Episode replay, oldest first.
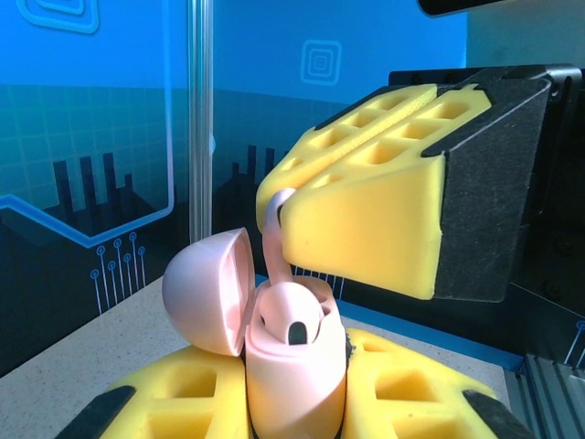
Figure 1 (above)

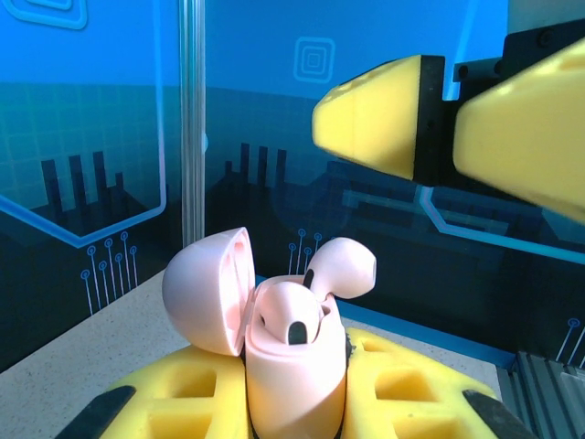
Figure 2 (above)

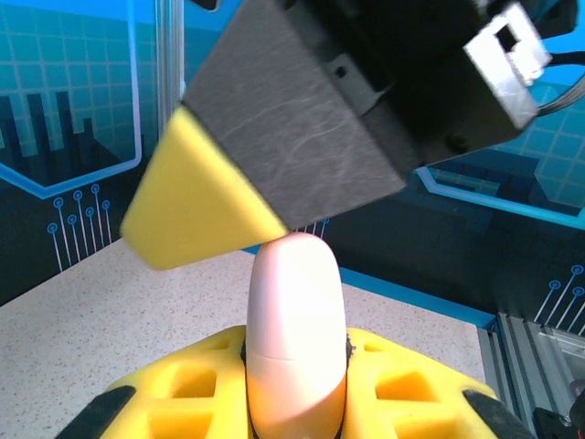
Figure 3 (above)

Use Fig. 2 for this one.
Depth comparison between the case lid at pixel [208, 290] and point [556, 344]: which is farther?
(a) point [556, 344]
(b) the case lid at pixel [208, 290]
(a) point [556, 344]

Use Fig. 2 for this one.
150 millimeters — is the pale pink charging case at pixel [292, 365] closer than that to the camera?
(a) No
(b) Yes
(b) Yes

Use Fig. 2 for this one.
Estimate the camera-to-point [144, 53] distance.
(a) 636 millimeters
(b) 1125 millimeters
(a) 636 millimeters

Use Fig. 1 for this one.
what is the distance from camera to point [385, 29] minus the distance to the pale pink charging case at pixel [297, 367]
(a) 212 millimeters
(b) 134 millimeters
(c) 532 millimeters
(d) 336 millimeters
(c) 532 millimeters

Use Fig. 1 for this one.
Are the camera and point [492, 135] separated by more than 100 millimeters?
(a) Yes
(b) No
(b) No

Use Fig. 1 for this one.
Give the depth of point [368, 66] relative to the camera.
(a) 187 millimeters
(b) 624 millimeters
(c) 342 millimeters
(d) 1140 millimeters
(b) 624 millimeters

